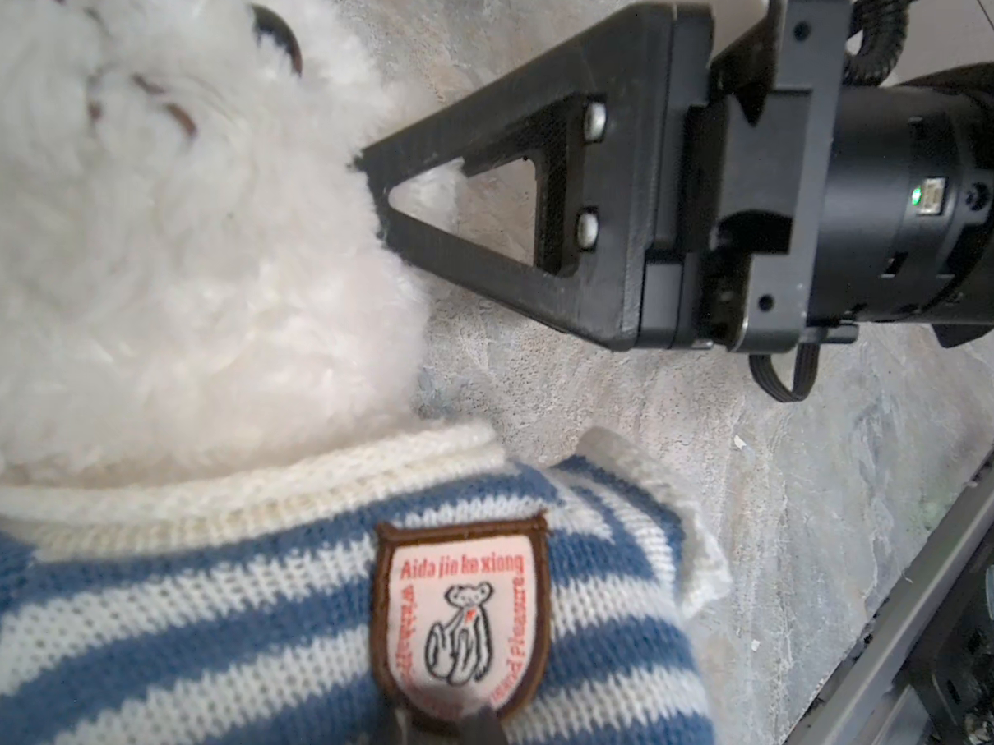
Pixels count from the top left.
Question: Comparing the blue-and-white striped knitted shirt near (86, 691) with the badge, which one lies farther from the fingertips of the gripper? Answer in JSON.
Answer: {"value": "blue-and-white striped knitted shirt"}

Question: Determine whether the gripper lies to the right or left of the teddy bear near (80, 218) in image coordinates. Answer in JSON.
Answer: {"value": "right"}

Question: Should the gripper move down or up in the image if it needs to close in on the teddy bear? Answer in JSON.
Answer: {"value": "up"}

